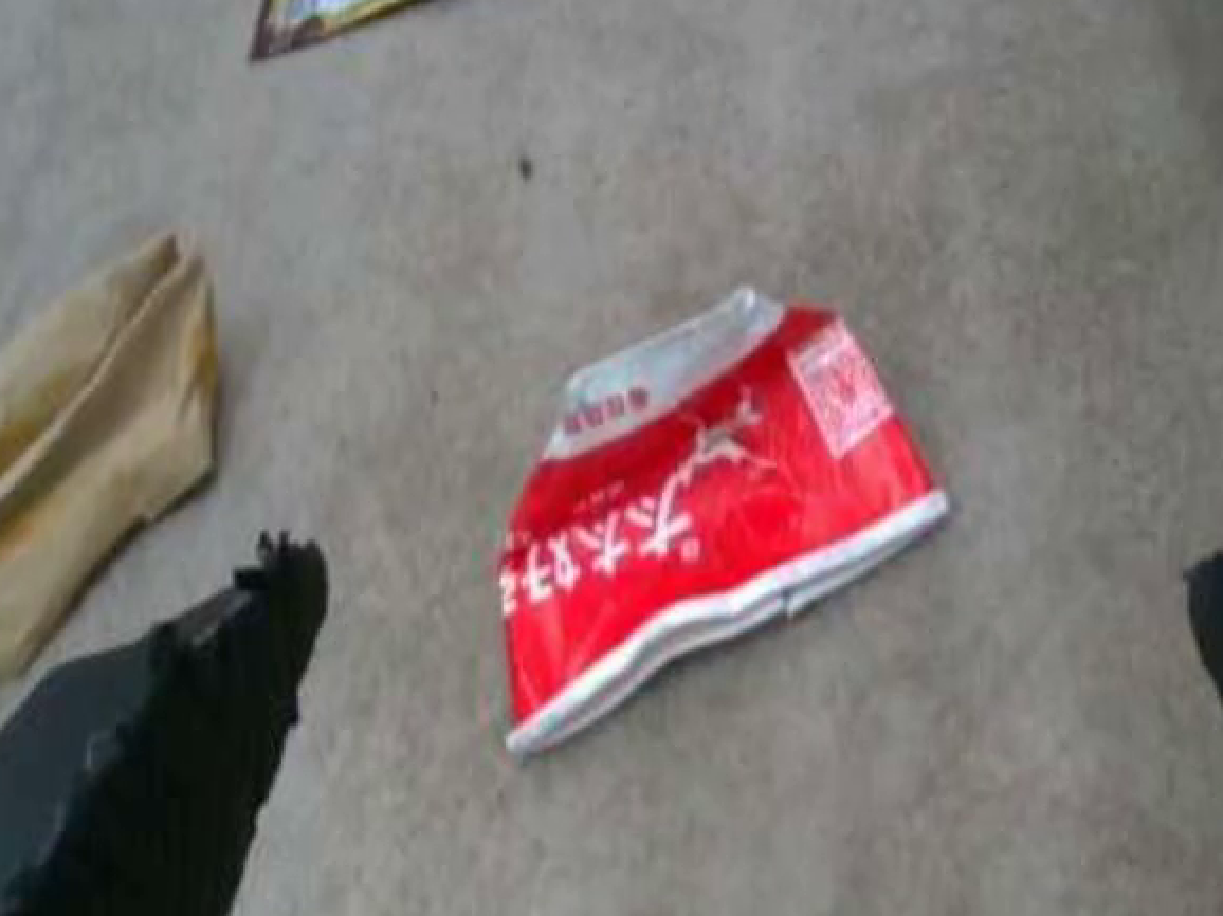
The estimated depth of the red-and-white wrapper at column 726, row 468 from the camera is 15.2 in.
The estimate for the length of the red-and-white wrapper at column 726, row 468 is 6.0 in.
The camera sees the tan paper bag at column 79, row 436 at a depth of 18.7 in.
